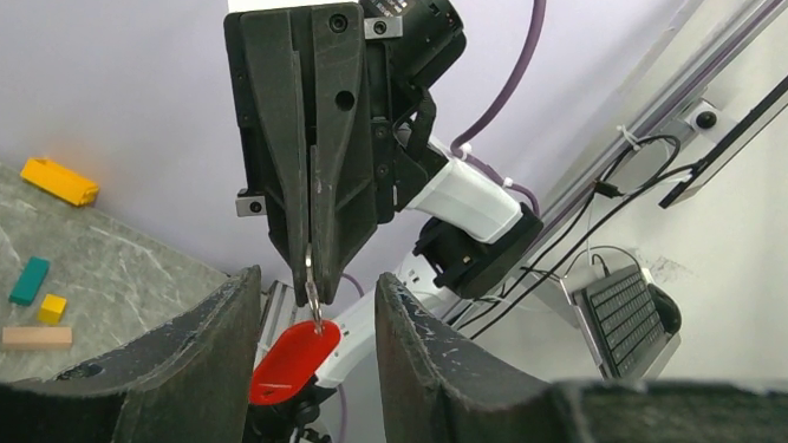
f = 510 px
- What is the Euclidean distance from the gripper fingertips to the tag near (303, 349) in millimetres?
- About 38mm
